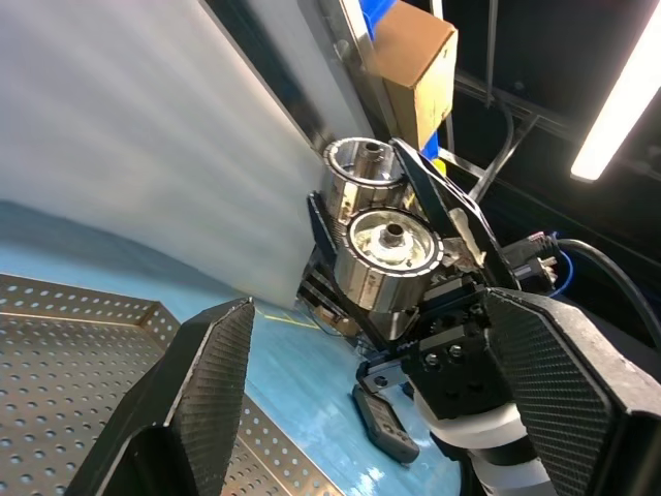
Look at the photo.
(1) am i right that the point at (559, 428) is further from camera than the point at (416, 247)
(yes/no)
Solution: No.
(2) am i right that the point at (206, 186) is further from camera than the point at (191, 381)
(yes/no)
Solution: Yes.
(3) am i right that the point at (288, 133) is further from camera than the point at (579, 477)
(yes/no)
Solution: Yes.
